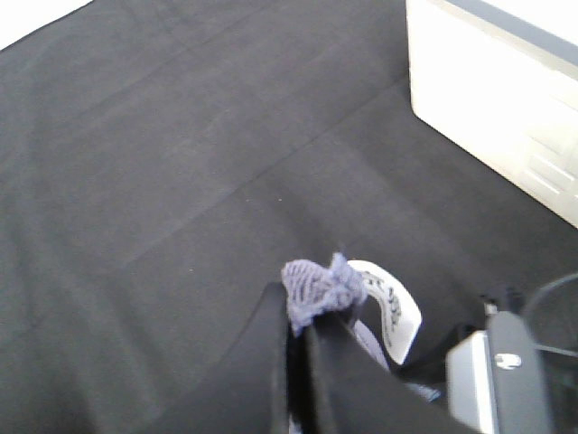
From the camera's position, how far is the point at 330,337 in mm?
87

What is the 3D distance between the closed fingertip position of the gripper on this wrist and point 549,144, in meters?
0.38

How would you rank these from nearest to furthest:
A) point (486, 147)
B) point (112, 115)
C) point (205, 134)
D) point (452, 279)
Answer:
point (452, 279), point (486, 147), point (205, 134), point (112, 115)

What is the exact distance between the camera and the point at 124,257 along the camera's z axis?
1.808 feet

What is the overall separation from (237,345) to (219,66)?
669 millimetres

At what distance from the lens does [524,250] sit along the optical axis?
455 mm

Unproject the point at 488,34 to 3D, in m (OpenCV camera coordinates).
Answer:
(0.168, -0.136, 0.376)

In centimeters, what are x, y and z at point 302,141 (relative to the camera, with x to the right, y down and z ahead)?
(2.1, -7.4, 59.1)

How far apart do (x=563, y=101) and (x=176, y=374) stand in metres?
0.43

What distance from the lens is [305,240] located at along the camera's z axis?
1.682 ft

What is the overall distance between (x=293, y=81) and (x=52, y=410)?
19.72 inches

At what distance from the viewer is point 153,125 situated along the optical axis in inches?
26.18

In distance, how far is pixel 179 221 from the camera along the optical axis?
563 mm

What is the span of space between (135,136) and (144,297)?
25.6cm

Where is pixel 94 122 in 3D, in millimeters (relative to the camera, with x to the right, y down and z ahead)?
(-298, -116, 693)

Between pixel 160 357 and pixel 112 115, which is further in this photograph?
pixel 112 115

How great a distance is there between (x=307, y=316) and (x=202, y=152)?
0.54 m

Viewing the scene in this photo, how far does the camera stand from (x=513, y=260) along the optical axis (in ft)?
1.48

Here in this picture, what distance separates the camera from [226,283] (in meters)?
0.51

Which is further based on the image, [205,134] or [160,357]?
[205,134]

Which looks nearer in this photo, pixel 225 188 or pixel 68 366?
pixel 68 366

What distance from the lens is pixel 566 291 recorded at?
427 mm

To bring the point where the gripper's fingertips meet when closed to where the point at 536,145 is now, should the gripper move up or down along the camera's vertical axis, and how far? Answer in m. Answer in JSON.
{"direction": "up", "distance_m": 0.081}

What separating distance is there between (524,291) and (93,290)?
470mm

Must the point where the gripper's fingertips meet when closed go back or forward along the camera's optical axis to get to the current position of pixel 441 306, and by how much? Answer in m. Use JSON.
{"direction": "forward", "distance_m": 0.322}

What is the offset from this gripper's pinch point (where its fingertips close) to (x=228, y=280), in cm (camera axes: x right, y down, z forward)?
(-6.7, 6.3, 38.5)

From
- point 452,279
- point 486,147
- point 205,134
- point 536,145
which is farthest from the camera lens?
point 205,134
